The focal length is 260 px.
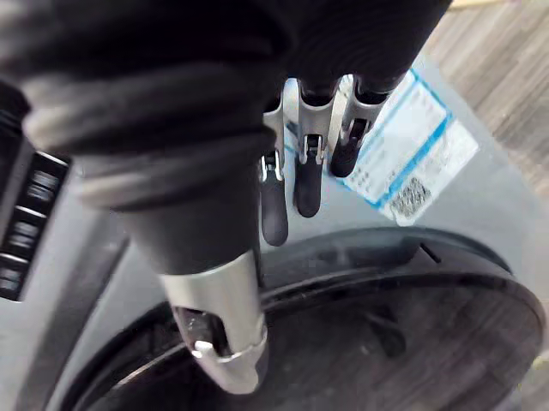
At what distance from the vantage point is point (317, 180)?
15.0 centimetres

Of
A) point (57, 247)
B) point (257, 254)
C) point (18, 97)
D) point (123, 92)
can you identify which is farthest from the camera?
point (57, 247)

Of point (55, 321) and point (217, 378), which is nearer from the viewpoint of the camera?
point (217, 378)

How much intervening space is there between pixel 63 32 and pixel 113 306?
15.6 cm

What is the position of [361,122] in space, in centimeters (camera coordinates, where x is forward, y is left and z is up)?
(12.0, -4.4, 4.3)

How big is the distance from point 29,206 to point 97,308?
0.067m

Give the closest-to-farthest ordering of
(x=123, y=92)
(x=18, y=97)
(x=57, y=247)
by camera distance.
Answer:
(x=123, y=92)
(x=18, y=97)
(x=57, y=247)

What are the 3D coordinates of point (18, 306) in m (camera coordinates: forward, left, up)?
(0.140, 0.137, -0.051)

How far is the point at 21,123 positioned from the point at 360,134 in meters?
0.149

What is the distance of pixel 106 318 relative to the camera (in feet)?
0.505

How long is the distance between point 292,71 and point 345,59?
1.3 centimetres

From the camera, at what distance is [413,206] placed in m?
0.170

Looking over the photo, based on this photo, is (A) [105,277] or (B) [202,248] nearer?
(B) [202,248]

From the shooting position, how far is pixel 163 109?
0.130 feet

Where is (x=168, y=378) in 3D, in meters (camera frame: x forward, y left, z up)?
(0.137, 0.053, -0.087)

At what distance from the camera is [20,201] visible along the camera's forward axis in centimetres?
12.1

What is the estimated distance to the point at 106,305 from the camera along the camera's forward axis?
0.151 m

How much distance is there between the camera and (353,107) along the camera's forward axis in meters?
0.117

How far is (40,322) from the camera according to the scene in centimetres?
14.6

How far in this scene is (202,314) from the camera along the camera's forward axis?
62mm

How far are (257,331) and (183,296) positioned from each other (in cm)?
2.4

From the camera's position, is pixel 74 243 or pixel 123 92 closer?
pixel 123 92

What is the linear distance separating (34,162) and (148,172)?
11.3cm
